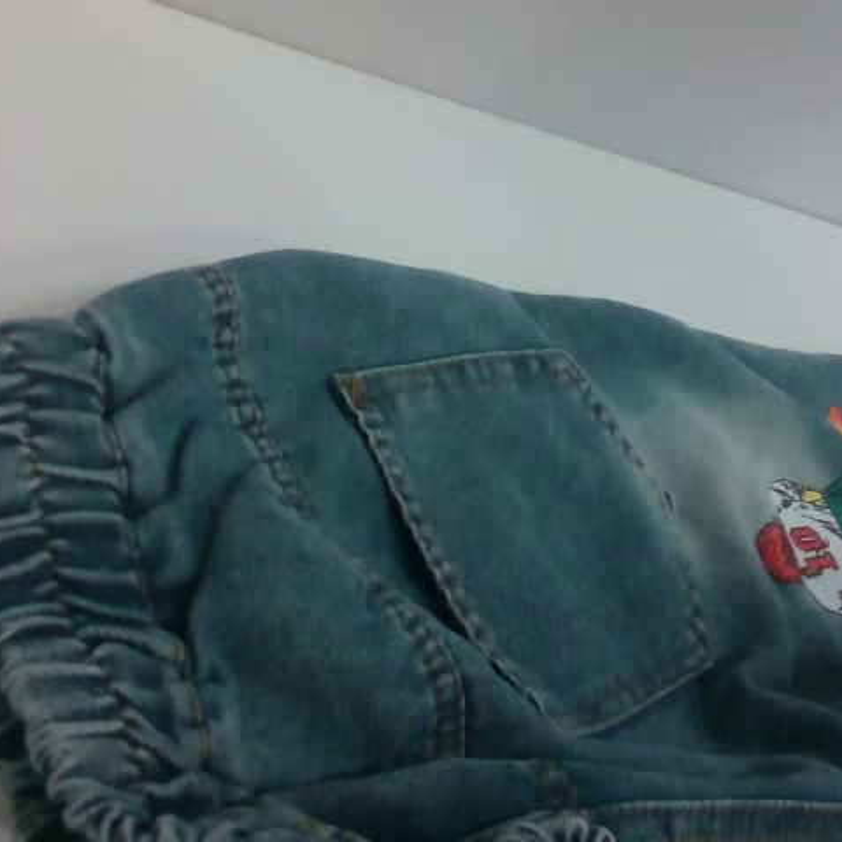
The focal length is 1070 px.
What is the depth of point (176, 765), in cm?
20.9
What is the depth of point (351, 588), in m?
0.246
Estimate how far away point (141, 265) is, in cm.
30.2
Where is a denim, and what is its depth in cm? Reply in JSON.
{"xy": [311, 544], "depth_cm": 25.0}
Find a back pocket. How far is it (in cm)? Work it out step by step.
Location: (537, 516)
Edges: (462, 357), (632, 711)
Apparent span = √((632 - 462)² + (711 - 357)²) = 393 px
Physical span ≈ 11.7 cm
Depth = focal length × physical span / apparent span = 1070 × 11.7 / 393 = 31.9 cm
